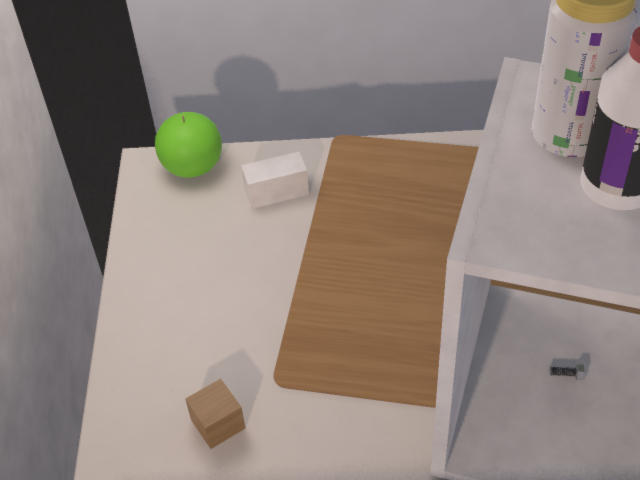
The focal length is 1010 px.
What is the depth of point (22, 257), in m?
1.15
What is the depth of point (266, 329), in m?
1.12
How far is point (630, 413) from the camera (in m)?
1.01
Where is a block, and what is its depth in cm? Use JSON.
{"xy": [215, 413], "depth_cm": 100.3}
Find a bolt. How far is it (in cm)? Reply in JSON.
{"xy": [569, 371], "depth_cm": 103.3}
